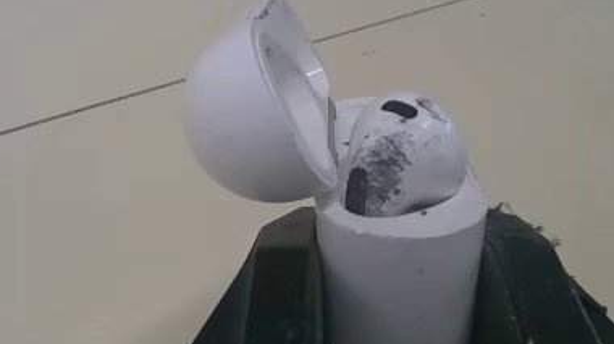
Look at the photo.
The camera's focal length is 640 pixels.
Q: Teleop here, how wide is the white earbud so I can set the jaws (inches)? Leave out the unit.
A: 0.5
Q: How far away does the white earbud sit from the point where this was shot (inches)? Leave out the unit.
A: 2.8
